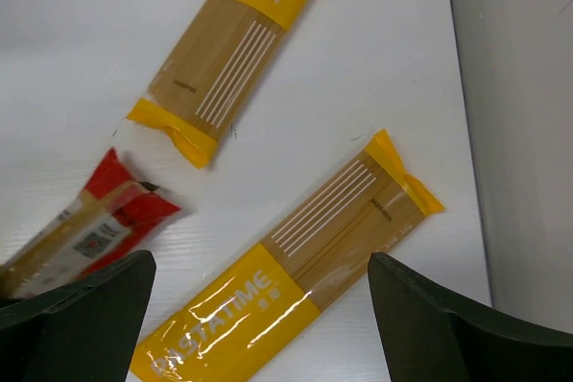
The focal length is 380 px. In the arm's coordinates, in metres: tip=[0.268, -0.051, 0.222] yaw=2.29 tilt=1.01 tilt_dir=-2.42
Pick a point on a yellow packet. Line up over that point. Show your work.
Yellow packet: at (285, 291)
Where the gripper would land: (270, 262)
Gap right in the picture ≈ 0.013 m
Gap up in the picture ≈ -0.025 m
Picture right, in the arm's axes = (cos(yaw), sin(yaw)) = (cos(2.29), sin(2.29)) = (-0.659, 0.752)
Picture up, in the arm's axes = (-sin(yaw), cos(yaw)) = (-0.752, -0.659)
Move = gap right · picture right + gap up · picture up = 0.013 · (-0.659, 0.752) + (-0.025) · (-0.752, -0.659) = (0.010, 0.026) m
Target = tip + move = (0.268, -0.051) + (0.010, 0.026) = (0.278, -0.025) m
Length of the move = √(0.010² + 0.026²) = 0.028 m
Lined up before moving (within 0.02 m)? 0.028 ≥ 0.02, so no
